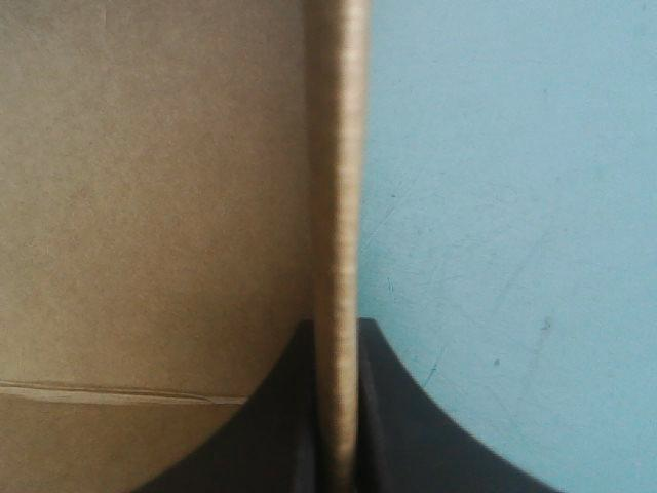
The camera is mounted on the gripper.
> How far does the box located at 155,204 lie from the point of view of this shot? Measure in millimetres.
160 mm
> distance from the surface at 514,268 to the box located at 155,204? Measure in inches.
8.9 in
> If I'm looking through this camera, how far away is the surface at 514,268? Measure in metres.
0.309 m
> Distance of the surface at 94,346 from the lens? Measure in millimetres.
171 mm
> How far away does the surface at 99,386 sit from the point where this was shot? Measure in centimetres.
17.4 cm
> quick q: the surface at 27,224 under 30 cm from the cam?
yes
